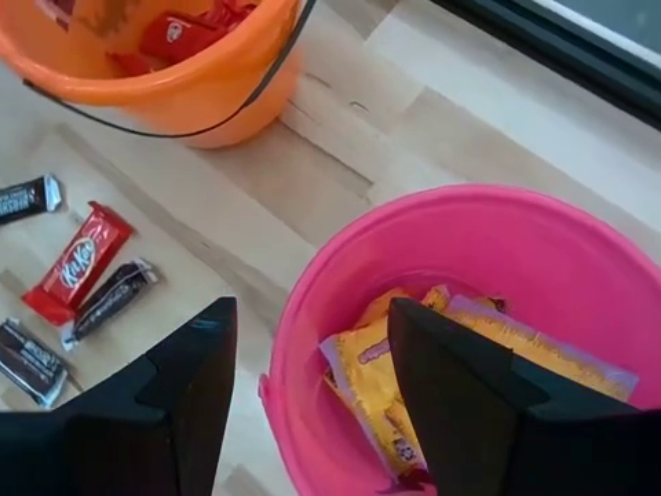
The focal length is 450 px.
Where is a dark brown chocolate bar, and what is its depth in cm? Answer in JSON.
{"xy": [18, 356], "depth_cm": 30.5}
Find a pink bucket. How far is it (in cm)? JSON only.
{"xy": [493, 240], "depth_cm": 19.1}
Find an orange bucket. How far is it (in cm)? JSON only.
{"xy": [205, 102], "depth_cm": 20.2}
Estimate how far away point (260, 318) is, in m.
0.290
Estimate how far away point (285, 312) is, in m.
0.172
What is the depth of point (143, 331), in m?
0.302
